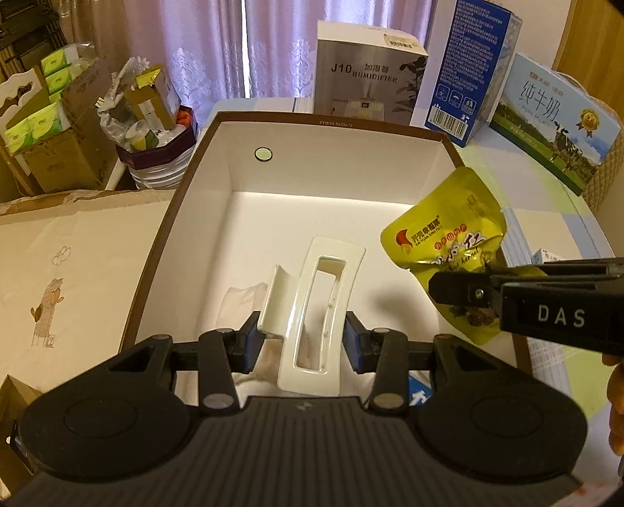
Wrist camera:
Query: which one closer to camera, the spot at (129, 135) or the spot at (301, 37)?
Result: The spot at (129, 135).
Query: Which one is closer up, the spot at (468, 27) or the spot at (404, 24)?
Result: The spot at (468, 27).
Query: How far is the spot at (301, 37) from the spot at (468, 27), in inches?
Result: About 40.2 inches.
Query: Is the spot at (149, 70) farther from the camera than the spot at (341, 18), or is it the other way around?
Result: The spot at (341, 18).
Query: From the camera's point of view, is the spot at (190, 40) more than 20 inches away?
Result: Yes.
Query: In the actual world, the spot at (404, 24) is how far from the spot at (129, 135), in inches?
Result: About 48.2 inches.
